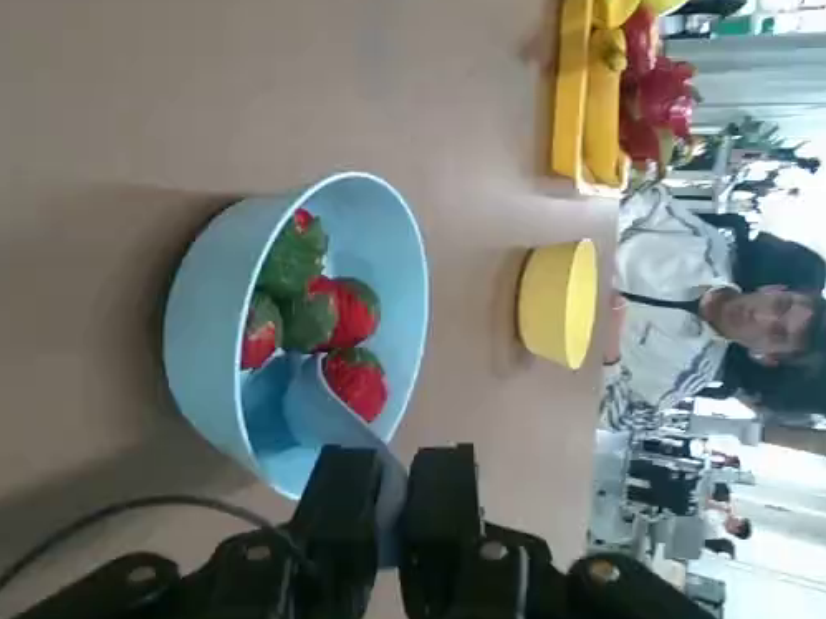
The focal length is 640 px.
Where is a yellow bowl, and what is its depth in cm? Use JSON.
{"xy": [560, 275], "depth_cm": 53.5}
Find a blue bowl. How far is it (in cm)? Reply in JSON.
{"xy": [232, 404], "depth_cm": 18.7}
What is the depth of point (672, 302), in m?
1.579
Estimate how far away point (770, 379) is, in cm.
171.3
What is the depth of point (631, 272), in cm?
157.9
